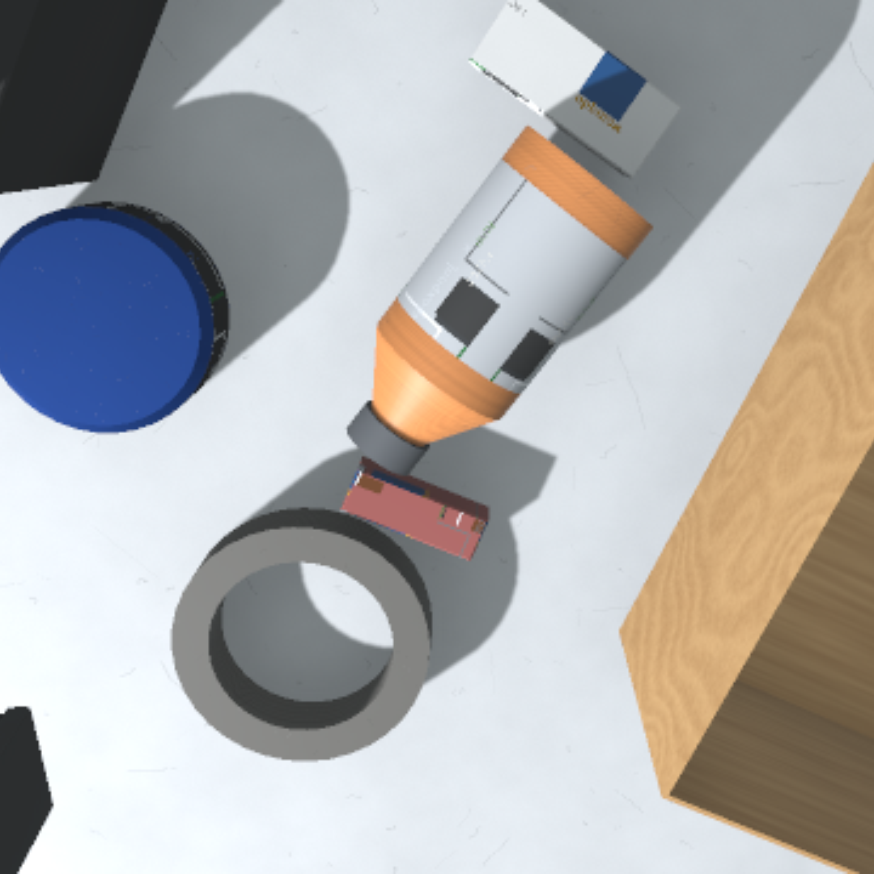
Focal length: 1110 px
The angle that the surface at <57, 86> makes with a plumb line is 0 degrees.
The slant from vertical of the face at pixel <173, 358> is 90 degrees.
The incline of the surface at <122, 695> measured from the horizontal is 0 degrees.
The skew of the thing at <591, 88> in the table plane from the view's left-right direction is 34 degrees.
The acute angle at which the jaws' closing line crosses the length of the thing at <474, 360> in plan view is 51 degrees.
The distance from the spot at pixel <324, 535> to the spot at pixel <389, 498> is 0.030 m.
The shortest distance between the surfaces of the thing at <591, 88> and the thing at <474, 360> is 0.006 m.
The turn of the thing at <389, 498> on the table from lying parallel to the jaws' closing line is 24 degrees.
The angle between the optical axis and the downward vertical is 16 degrees.
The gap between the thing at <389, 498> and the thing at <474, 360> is 0.011 m.
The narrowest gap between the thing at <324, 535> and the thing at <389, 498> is 0.008 m.
